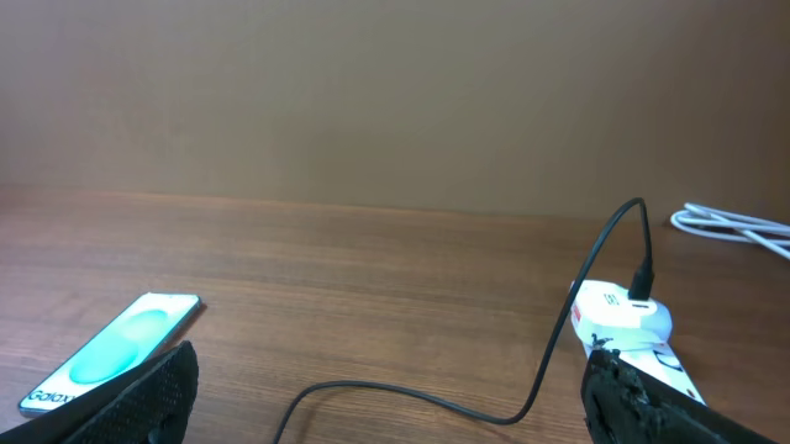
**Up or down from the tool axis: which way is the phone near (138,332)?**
down

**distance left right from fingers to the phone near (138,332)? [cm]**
23.5 left

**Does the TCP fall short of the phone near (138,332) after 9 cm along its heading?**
Yes

